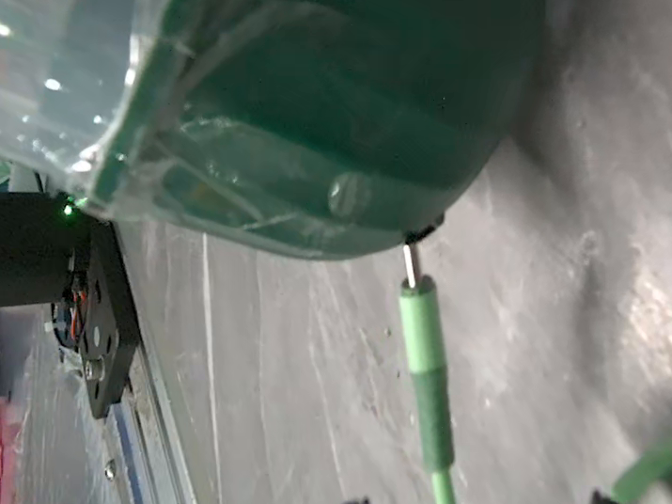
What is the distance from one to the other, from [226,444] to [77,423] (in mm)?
258

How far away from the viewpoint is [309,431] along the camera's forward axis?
216 mm

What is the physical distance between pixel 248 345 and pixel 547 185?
15.7 cm

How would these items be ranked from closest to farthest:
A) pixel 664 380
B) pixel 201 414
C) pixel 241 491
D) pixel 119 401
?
pixel 664 380
pixel 241 491
pixel 201 414
pixel 119 401

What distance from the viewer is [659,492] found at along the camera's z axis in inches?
4.21

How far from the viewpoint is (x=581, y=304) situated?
0.389ft

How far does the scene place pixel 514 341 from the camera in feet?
0.443

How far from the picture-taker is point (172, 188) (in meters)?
0.093

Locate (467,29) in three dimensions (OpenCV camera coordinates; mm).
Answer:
(20, -31, 90)

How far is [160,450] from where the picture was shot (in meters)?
0.348

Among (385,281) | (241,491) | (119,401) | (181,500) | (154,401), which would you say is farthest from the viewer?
(119,401)

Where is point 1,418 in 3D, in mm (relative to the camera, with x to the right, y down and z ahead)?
(-351, 162, 798)

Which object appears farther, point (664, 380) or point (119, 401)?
point (119, 401)

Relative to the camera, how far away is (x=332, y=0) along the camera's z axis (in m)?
0.081

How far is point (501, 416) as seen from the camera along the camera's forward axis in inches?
5.51

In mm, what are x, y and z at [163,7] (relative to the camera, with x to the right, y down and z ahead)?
(-19, -26, 75)

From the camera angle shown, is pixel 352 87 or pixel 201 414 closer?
pixel 352 87

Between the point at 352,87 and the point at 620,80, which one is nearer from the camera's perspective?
the point at 352,87

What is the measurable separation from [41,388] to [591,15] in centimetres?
58.8

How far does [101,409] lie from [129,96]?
360mm

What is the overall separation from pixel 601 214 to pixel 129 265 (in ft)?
1.055

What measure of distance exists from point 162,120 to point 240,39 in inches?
0.55

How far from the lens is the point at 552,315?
0.411 ft
